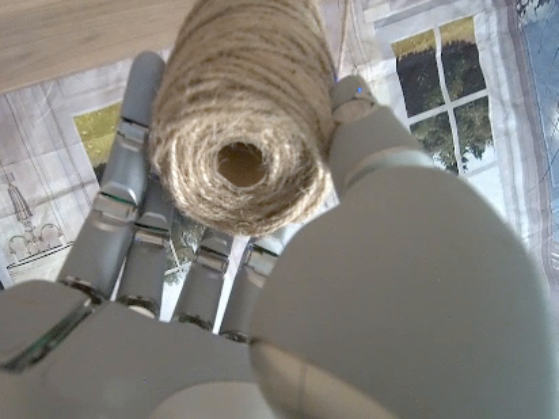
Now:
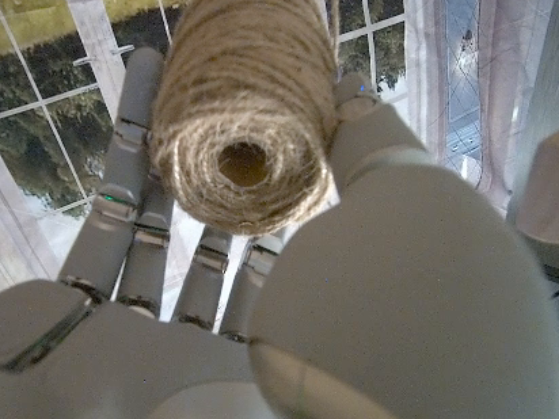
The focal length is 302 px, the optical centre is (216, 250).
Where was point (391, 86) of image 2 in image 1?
[478, 156]
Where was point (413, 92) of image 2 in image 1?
[504, 160]
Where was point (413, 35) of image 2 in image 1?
[498, 107]
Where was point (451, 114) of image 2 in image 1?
[554, 179]
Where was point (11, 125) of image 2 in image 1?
hidden
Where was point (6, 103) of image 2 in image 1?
hidden
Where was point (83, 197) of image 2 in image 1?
[177, 265]
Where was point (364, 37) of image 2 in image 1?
[444, 113]
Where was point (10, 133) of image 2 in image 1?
hidden
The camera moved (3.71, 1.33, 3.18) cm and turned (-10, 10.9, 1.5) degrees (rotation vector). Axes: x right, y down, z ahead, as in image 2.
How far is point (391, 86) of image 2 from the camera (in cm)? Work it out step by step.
In image 1: (478, 156)
Lens distortion: small, but non-square pixels can throw off triangulation
Estimated depth ~ 57.5 cm
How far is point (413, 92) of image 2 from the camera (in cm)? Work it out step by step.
In image 1: (504, 160)
Lens distortion: small, but non-square pixels can throw off triangulation
Estimated depth ~ 59.7 cm
